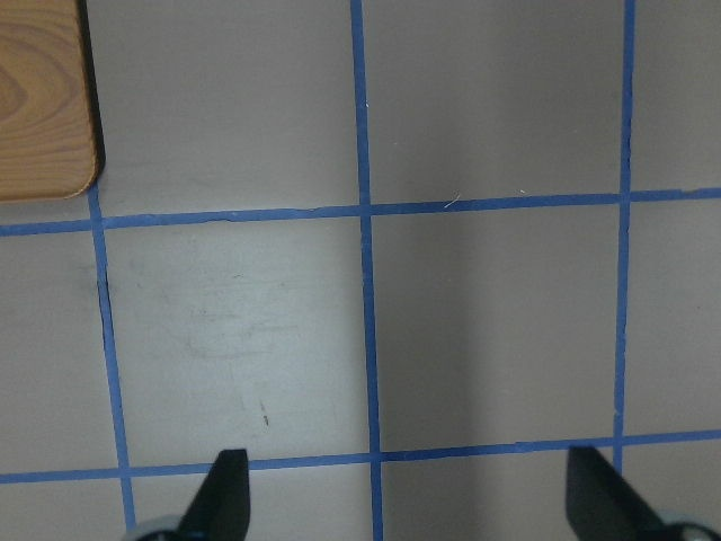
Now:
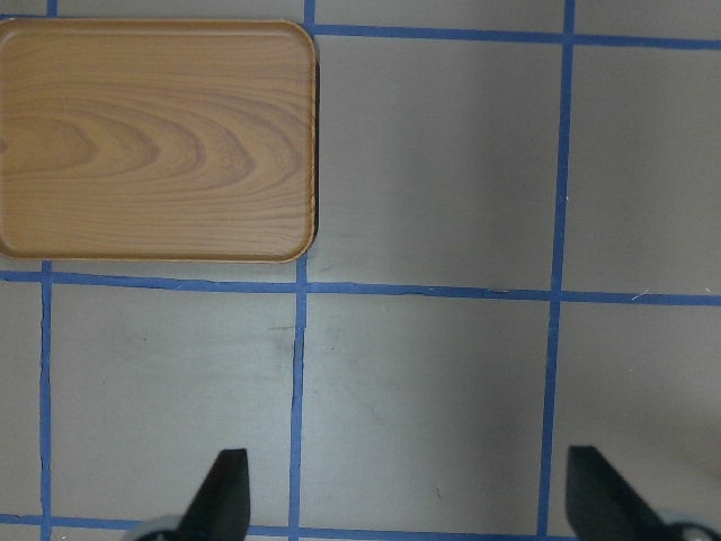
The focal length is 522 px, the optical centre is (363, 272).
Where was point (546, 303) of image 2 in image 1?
[357, 219]
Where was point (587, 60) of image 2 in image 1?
out of view
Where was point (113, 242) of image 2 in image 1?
out of view
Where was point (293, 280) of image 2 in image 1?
[87, 216]
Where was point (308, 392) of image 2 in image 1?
[119, 332]
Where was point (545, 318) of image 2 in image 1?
[357, 234]
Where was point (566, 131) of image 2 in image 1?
[359, 32]
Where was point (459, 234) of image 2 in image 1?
[257, 154]
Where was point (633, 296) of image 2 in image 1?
[445, 204]
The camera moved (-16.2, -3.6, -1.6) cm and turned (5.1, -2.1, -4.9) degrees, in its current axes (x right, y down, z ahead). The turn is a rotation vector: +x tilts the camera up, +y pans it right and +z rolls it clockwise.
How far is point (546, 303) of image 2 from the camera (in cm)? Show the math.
Same point in image 1: (357, 219)
Lens distortion: small
Without the rotation = (357, 219) rotated by (-5.1, 2.1, 4.9) degrees = (379, 266)
Shift in x = 379 − 546 = -167 px
Pixels from centre = 379 − 363 = 16 px
Depth = (focal length × move right − pixels from centre × move ahead) ÷ shift = (522 × (-16.2) − 16 × (-1.6)) ÷ (-167) = (-8456.4 − (-25.6)) ÷ (-167) = -8430.8 ÷ (-167) = 50.5 cm
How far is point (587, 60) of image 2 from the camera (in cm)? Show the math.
Same point in image 1: out of view, so can't triangulate
Estimated depth ≈ 49.2 cm
